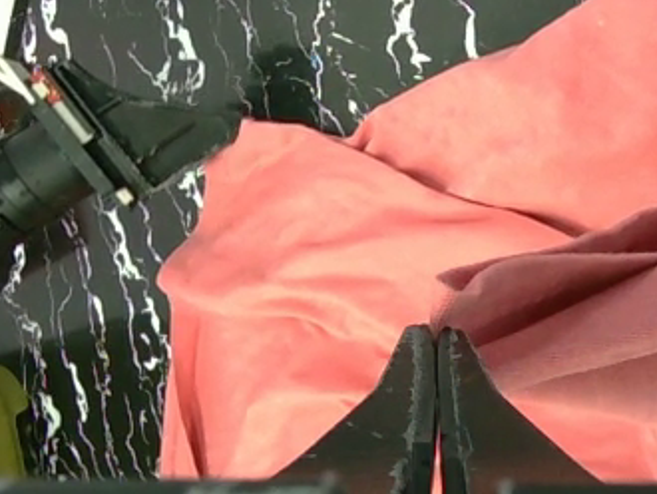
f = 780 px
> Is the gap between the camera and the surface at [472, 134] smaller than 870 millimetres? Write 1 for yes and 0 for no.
1
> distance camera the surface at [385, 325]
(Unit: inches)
about 17.9 inches
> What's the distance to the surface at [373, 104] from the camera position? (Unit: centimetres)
about 48.8 centimetres
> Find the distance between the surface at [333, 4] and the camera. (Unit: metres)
about 0.504 metres
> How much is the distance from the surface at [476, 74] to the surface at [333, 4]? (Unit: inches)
about 5.5 inches
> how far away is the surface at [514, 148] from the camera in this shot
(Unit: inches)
about 15.5 inches
